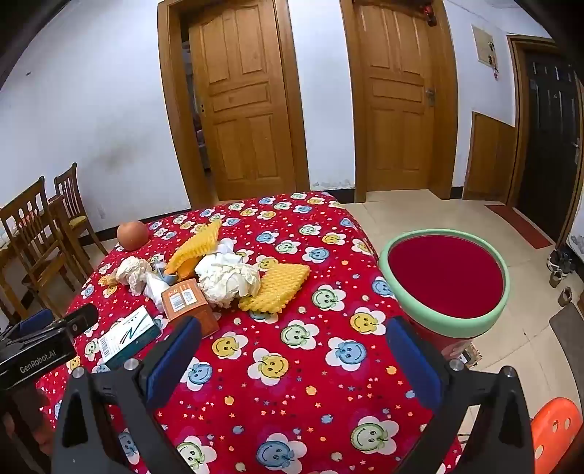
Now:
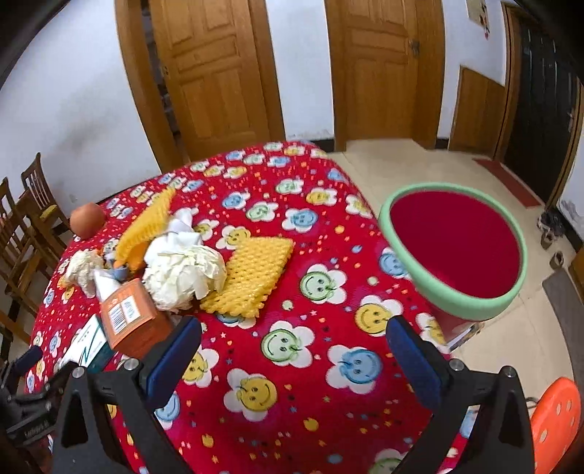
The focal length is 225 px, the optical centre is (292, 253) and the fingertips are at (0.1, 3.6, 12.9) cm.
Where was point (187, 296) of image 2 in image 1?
[231, 294]
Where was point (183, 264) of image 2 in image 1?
[232, 272]
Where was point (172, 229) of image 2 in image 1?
[220, 251]
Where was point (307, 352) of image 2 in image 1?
[313, 340]
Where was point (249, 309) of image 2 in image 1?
[276, 306]
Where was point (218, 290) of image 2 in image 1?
[253, 294]
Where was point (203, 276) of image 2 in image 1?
[246, 282]
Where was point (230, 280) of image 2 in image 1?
[262, 290]
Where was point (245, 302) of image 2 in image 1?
[273, 301]
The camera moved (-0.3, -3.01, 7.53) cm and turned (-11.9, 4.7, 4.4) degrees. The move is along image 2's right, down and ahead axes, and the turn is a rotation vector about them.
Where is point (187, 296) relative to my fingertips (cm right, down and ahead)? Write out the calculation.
In image 1: (231, 294)
Lens distortion: small
Corrected for the turn = (231, 294) rotated by (11.9, -4.7, -4.4) degrees = (214, 253)
Parallax in y = 253 - 296 = -43 px
Pixels from centre = 253 - 253 = 0 px
Depth = (focal length * move down - pixels from centre * move ahead) / parallax = (225 * (-3.01) - 0 * 7.53) / (-43) = (-677.25 - 0) / (-43) = -677.25 / (-43) = 15.8 cm
Right of the camera ≈ -8.2 cm
Down from the camera ≈ 3.3 cm
Offset = (right, down, depth) - fingertips = (-8.2, 3.3, 15.8) - (0.1, 3.6, 12.9) = (-8.3, -0.3, 2.9) cm
Is that point where the fingertips would close? no
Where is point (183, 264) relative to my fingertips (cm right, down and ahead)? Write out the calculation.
In image 1: (232, 272)
Lens distortion: small
Corrected for the turn = (232, 272) rotated by (11.9, -4.7, -4.4) degrees = (211, 230)
Parallax in y = 230 - 264 = -34 px
Pixels from centre = 230 - 253 = -23 px
Depth = (focal length * move down - pixels from centre * move ahead) / parallax = (225 * (-3.01) - (-23) * 7.53) / (-34) = (-677.25 - (-173.19)) / (-34) = -504.06 / (-34) = 14.8 cm
Right of the camera ≈ -7.9 cm
Down from the camera ≈ 0.8 cm
Offset = (right, down, depth) - fingertips = (-7.9, 0.8, 14.8) - (0.1, 3.6, 12.9) = (-8.0, -2.8, 1.9) cm
Is that point where the fingertips would close? no
